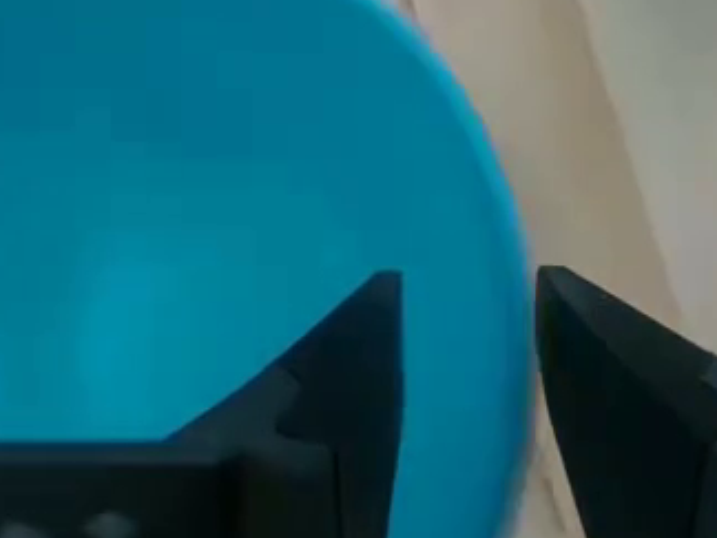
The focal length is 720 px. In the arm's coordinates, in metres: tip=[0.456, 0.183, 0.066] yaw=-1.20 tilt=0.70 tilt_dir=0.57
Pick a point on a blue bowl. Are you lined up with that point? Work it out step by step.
Blue bowl: at (63, 189)
Where the gripper would land if lowered straight down: (491, 345)
Gap right in the picture ≈ -0.086 m
Gap up in the picture ≈ 0.029 m
Picture right, in the arm's axes = (cos(yaw), sin(yaw)) = (cos(-1.20), sin(-1.20)) = (0.362, -0.932)
Picture up, in the arm's axes = (-sin(yaw), cos(yaw)) = (0.932, 0.362)
Move = gap right * picture right + gap up * picture up = -0.086 * (0.362, -0.932) + 0.029 * (0.932, 0.362) = (-0.004, 0.091) m
Target = tip + move = (0.456, 0.183) + (-0.004, 0.091) = (0.452, 0.274) m
Length of the move = sqrt((-0.004)^2 + 0.091^2) = 0.091 m
Lined up (within 0.02 m)? 0.091 >= 0.02, so no
